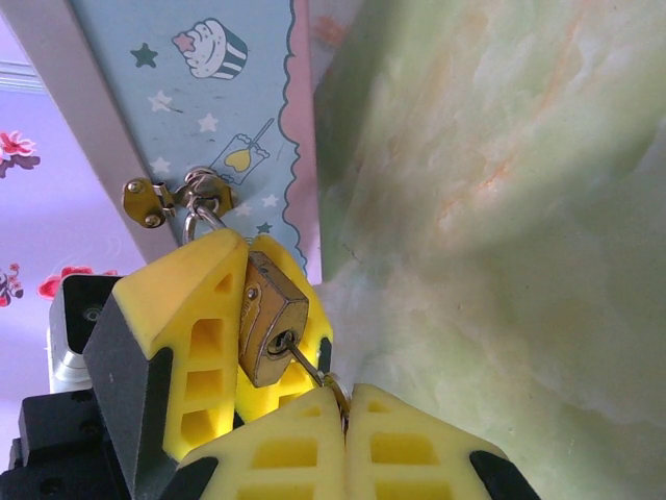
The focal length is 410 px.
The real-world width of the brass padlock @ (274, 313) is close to 17 mm.
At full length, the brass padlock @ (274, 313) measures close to 33 mm.
